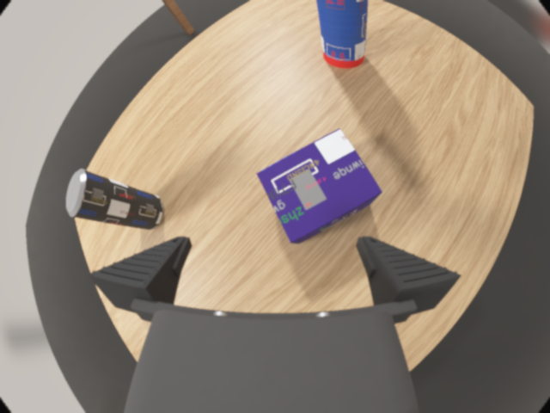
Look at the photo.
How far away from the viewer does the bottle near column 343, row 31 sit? 179 millimetres.
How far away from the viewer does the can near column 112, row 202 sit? 180 millimetres.
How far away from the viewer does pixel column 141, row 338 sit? 242 millimetres.
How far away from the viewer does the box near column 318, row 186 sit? 167 millimetres.
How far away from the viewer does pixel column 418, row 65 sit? 216 millimetres.
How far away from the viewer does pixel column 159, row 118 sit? 313 millimetres.
